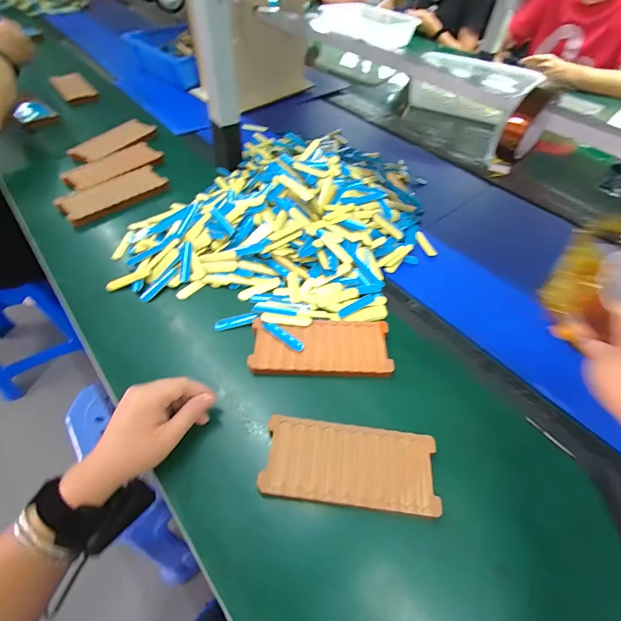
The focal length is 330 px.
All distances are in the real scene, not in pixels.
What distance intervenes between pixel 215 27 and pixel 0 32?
494 mm

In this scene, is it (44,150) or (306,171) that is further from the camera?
(44,150)

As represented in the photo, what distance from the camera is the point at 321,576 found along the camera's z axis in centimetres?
32.7

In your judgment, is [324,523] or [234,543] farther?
[324,523]

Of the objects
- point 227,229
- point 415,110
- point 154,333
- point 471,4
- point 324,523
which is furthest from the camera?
point 471,4

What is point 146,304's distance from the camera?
45.7 cm

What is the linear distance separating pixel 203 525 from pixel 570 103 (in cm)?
137.8

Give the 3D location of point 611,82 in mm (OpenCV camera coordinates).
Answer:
(987, -746, 1073)

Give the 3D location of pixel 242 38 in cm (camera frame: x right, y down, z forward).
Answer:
(-15.5, -61.6, 74.1)

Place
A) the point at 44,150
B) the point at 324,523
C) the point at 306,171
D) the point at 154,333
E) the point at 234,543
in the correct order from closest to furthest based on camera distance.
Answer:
1. the point at 234,543
2. the point at 324,523
3. the point at 154,333
4. the point at 306,171
5. the point at 44,150

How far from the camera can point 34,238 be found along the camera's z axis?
51.3 cm

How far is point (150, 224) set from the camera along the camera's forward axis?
54.2cm

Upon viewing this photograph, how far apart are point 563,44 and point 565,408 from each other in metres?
1.44

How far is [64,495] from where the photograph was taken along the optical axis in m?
0.28

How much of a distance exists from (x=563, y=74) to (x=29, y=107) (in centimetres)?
151.7

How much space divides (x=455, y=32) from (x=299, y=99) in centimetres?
103.8

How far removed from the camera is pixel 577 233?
33.2 centimetres

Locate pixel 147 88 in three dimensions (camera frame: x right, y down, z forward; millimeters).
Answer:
(-433, -587, 868)

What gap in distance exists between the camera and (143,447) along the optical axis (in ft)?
0.98

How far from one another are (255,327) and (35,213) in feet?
1.44

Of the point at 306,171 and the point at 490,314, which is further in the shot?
the point at 306,171

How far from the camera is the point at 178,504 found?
1.014 ft

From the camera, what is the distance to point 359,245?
1.681 feet
